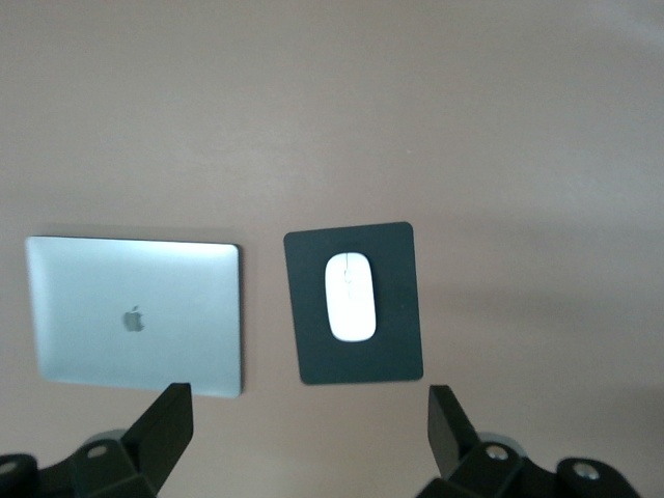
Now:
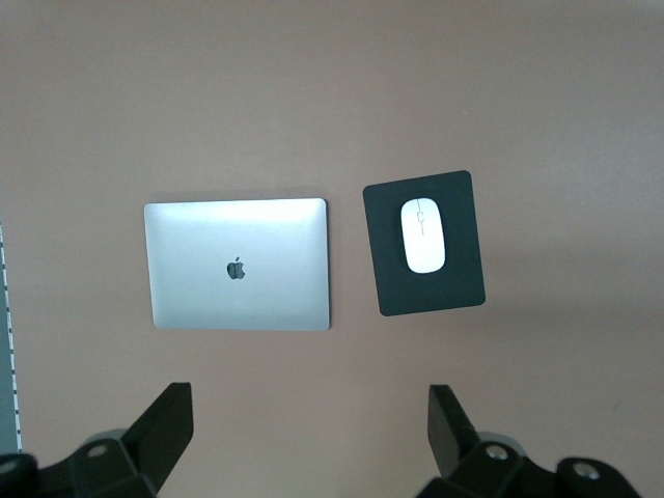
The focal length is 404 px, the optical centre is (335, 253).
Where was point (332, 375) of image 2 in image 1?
[244, 446]
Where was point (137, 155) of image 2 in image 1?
[19, 176]
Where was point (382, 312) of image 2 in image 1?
[303, 380]
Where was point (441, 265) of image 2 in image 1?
[371, 333]
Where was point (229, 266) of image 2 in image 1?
[126, 316]
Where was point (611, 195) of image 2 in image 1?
[577, 263]
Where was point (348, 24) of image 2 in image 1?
[272, 34]
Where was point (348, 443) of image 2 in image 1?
out of view
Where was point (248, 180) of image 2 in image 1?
[150, 215]
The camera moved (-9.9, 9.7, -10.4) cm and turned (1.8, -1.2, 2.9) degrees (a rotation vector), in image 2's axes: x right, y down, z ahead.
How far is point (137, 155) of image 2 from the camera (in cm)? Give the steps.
Match in image 1: (19, 176)
Lens distortion: small
With the camera's turn undone = (19, 176) rotated by (-1.8, 1.2, -2.9) degrees = (31, 206)
Shift in x = 31 - 137 = -106 px
Pixels from centre = 31 - 335 = -304 px
Depth = (focal length · move right - pixels from centre · move ahead) / shift = (404 · (-9.9) - (-304) · (-10.4)) / (-106) = (-3999.6 - 3161.6) / (-106) = -7161.2 / (-106) = 67.6 cm
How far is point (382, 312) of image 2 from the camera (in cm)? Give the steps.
Match in image 1: (303, 380)
Lens distortion: small
With the camera's turn undone = (303, 380) rotated by (-1.8, 1.2, -2.9) degrees = (318, 395)
Shift in y = 395 - 312 = 83 px
Pixels from centre = 395 - 253 = 142 px
Depth = (focal length · move down - pixels from centre · move ahead) / shift = (404 · 9.7 - 142 · (-10.4)) / 83 = (3918.8 - (-1476.8)) / 83 = 5395.6 / 83 = 65.0 cm
